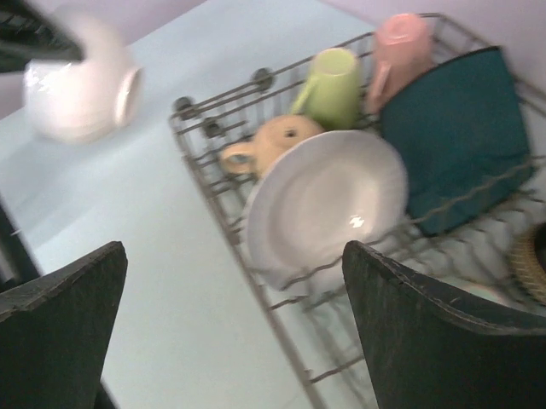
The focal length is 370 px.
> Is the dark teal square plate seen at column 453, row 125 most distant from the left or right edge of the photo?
Left.
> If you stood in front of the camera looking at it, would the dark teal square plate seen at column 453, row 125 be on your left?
Yes.
